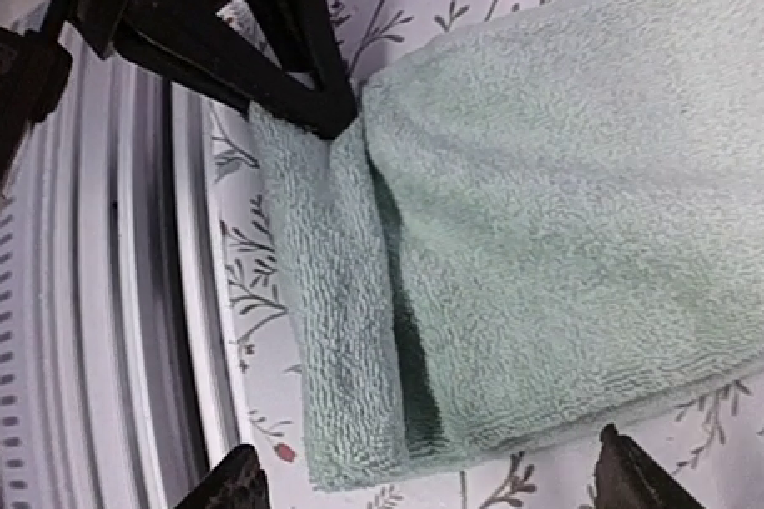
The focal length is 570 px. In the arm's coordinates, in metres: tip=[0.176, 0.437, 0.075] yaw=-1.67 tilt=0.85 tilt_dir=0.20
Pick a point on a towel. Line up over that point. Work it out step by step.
Towel: pixel (631, 191)
Spot straight below the gripper: (495, 440)
Offset right in the picture: about 0.041 m
Offset up in the picture: about 0.063 m
Picture right, in the arm's axes = (cos(yaw), sin(yaw)) = (cos(-1.67), sin(-1.67)) = (-0.099, -0.995)
Picture up, in the arm's axes = (-sin(yaw), cos(yaw)) = (0.995, -0.099)
Move = offset right * picture right + offset up * picture up = 0.041 * (-0.099, -0.995) + 0.063 * (0.995, -0.099) = (0.059, -0.047) m
Goal = tip + move = (0.176, 0.437) + (0.059, -0.047) = (0.235, 0.390) m
Distance to move = sqrt(0.059^2 + (-0.047)^2) = 0.075 m
Lined up before moving (within 0.02 m)? 0.075 >= 0.02, so no
